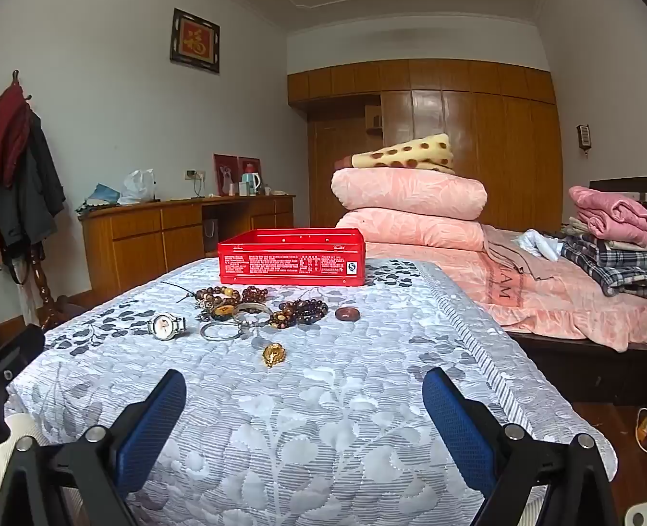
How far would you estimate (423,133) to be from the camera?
10.695 ft

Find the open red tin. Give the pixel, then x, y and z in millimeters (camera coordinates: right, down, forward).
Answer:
(291, 257), at (-50, -9, 466)

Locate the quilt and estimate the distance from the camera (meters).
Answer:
[305, 440], 0.152 meters

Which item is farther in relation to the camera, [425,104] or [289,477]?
[425,104]

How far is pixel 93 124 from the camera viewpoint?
1471mm

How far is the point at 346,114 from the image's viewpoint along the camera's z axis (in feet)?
13.472

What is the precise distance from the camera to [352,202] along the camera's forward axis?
1.247 metres

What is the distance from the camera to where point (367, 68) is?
3312 millimetres

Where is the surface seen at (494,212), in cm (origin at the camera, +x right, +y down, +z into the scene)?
(205.6, -63.9, 310.5)

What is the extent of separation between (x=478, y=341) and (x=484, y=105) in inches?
148.14

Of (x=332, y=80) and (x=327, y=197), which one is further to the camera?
(x=327, y=197)

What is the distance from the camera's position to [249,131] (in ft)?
10.358

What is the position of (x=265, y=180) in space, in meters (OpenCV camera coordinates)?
(-0.710, -1.037, 3.536)

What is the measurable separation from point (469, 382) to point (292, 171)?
4.221m

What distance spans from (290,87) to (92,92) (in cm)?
299.2

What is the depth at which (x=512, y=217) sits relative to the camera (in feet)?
9.859

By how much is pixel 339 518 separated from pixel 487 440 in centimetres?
11.2

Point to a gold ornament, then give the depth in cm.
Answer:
(273, 354), 25.2 cm

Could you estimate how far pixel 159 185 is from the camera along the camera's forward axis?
2131 millimetres

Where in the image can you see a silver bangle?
(219, 331)
